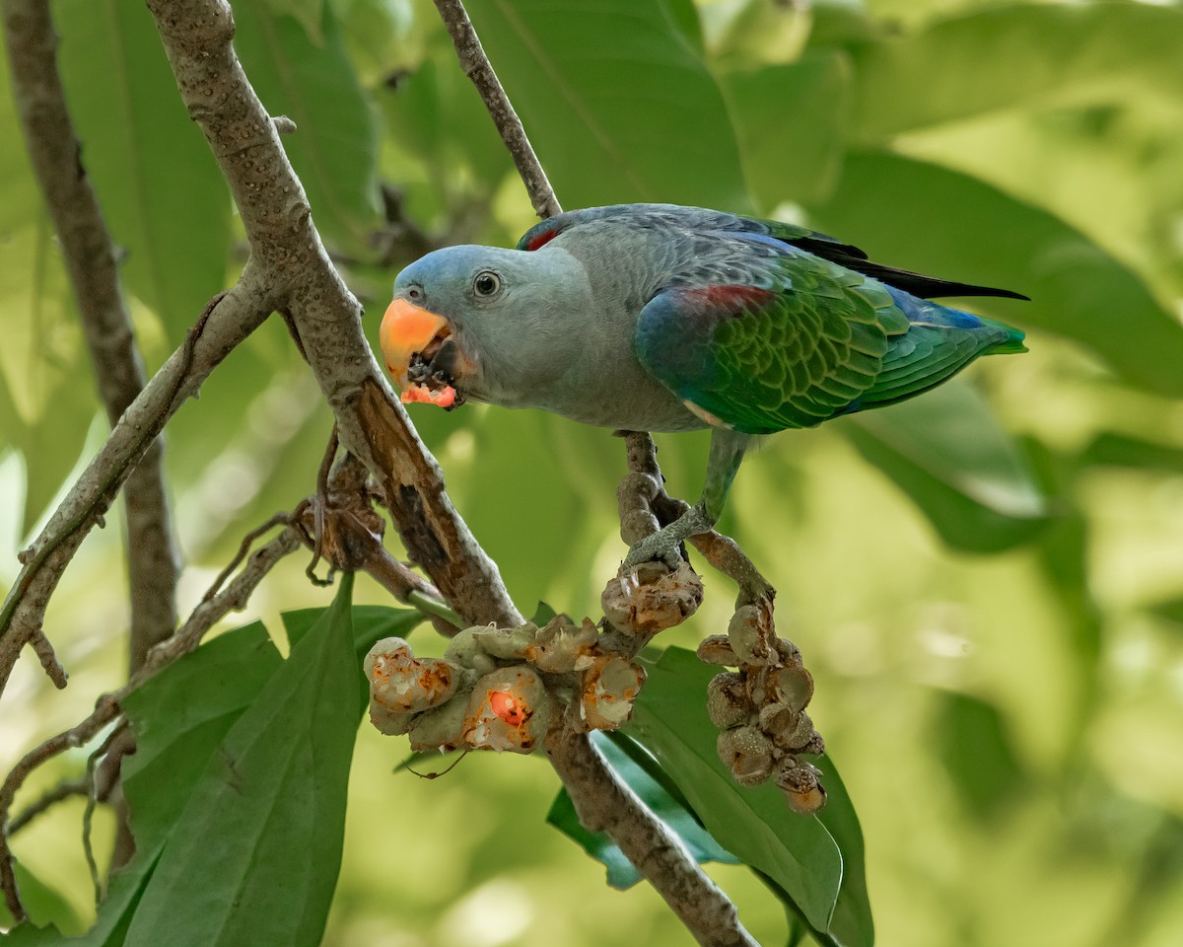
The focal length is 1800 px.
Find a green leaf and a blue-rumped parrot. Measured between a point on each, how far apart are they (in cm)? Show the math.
Green leaf: at (726, 799), depth ≈ 46.9 cm
Blue-rumped parrot: at (679, 331), depth ≈ 47.1 cm
Gap across the image ≈ 12.3 cm
Depth gap = 47.1 - 46.9 = 0.2 cm
Distance = √(gap across the image² + depth gap²) = √(12.3² + 0.2²) = 12.3 cm
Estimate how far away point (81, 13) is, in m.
0.620
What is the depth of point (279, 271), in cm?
42.1
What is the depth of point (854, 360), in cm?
49.7
